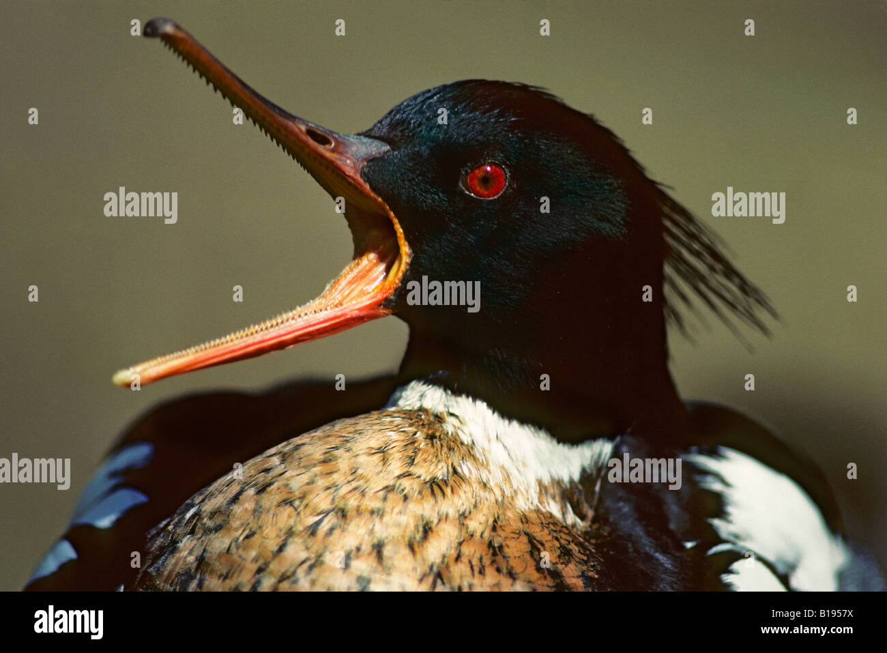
With the gripper opened to 2 inches, will the merganser duck @ 469,385 fit between the fingers? Reply YES or NO. NO
From where this photo was taken, how far away is the merganser duck @ 469,385 in inches? 9.8 inches
